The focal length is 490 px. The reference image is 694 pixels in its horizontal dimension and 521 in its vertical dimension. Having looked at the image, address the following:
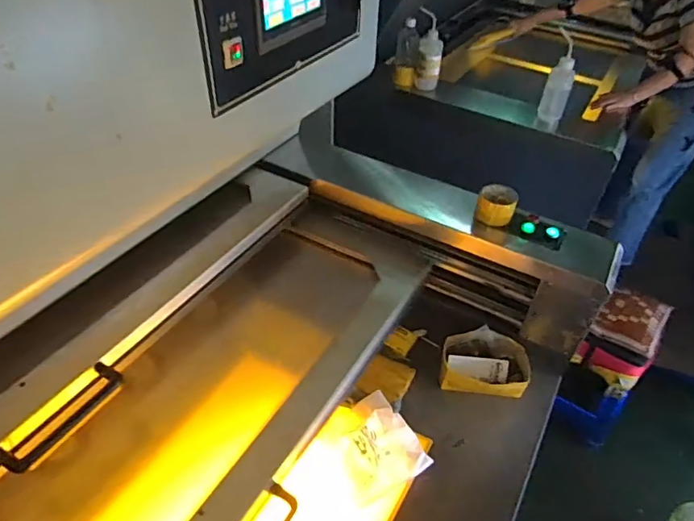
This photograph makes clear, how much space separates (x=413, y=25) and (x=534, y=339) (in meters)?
0.995

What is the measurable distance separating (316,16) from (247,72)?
191 millimetres

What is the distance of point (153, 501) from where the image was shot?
92.4cm

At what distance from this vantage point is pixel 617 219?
218.4 centimetres

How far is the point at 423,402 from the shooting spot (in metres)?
1.073

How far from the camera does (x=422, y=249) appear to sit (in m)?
1.128

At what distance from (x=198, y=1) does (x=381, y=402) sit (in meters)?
0.749

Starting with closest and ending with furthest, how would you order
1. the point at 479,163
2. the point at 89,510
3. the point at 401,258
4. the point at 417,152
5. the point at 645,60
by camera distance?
the point at 89,510
the point at 401,258
the point at 479,163
the point at 417,152
the point at 645,60

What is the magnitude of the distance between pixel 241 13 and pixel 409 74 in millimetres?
985

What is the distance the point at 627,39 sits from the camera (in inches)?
81.11

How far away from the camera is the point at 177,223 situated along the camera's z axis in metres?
1.068

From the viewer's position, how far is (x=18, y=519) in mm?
757

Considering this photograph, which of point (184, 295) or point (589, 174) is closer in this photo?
point (184, 295)

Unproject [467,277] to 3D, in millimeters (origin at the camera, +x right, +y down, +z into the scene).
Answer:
(279, 42, 1123)

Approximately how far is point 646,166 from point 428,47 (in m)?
1.204

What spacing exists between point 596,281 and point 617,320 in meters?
0.722

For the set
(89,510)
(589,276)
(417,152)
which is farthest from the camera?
(417,152)

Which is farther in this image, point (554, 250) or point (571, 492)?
point (571, 492)

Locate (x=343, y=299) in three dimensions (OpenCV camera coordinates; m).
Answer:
(-0.004, 0.094, 1.130)

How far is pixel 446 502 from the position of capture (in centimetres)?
98.1

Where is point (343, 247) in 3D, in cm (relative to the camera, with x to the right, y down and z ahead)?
(-0.4, -2.4, 113.6)

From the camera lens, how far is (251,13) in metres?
0.733

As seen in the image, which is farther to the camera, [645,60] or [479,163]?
[645,60]
